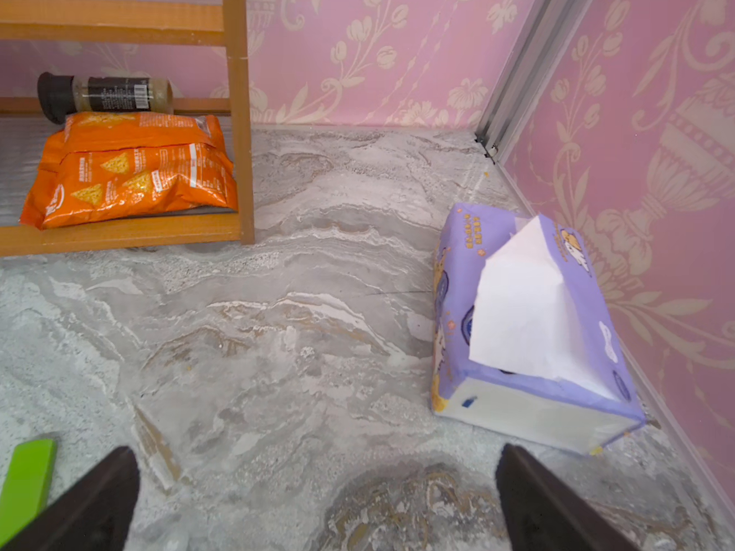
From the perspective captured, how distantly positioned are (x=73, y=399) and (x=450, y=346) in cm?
22.2

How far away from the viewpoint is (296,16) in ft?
1.157

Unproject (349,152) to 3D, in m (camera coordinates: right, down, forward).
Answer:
(-0.022, -0.124, 0.398)

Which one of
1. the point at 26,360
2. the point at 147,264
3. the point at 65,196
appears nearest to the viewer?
the point at 26,360

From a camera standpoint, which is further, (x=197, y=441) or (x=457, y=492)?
(x=457, y=492)

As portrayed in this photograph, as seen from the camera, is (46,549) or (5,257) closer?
(46,549)

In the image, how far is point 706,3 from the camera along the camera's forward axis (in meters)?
0.305

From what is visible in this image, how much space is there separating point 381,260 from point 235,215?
0.408 ft

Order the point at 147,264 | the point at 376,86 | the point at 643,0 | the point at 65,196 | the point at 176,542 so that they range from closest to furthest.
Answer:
the point at 176,542 → the point at 65,196 → the point at 147,264 → the point at 643,0 → the point at 376,86

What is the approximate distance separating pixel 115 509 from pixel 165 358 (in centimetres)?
16.1

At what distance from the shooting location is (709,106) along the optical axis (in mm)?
308

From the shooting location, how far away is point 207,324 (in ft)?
0.809

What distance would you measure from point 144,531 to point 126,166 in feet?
0.733

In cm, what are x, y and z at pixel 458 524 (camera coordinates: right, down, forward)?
(4.6, 12.4, 21.6)

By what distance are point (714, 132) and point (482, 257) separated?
7.98 inches

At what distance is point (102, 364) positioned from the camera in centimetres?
21.4

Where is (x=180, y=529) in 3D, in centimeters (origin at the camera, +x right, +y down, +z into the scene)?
(-9.5, 11.8, 18.0)

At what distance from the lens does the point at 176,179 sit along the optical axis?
0.253 meters

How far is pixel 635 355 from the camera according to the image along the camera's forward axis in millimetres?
369

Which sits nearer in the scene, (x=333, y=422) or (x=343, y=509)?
(x=343, y=509)

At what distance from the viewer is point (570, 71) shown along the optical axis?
0.418 meters

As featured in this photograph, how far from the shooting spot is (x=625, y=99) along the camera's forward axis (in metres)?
0.366

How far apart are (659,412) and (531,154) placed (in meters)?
0.275
